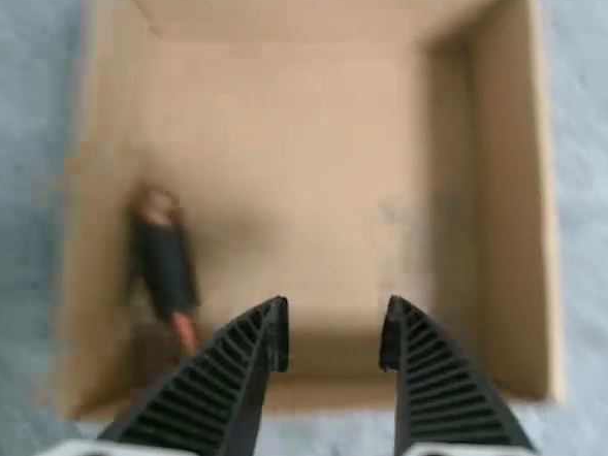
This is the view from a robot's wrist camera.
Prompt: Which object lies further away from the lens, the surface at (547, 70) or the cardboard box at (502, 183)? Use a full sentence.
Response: When the surface at (547, 70) and the cardboard box at (502, 183) are compared by camera distance, the farther is the surface at (547, 70).

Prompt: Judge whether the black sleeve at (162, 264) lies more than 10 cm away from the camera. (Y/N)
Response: Y.

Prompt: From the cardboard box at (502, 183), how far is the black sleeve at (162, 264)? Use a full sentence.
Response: The distance from the cardboard box at (502, 183) to the black sleeve at (162, 264) is 13.0 cm.

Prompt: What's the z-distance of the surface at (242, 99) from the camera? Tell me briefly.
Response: The surface at (242, 99) is at a depth of 20.4 cm.

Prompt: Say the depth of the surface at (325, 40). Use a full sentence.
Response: From the lens, the surface at (325, 40) is about 20.8 cm away.

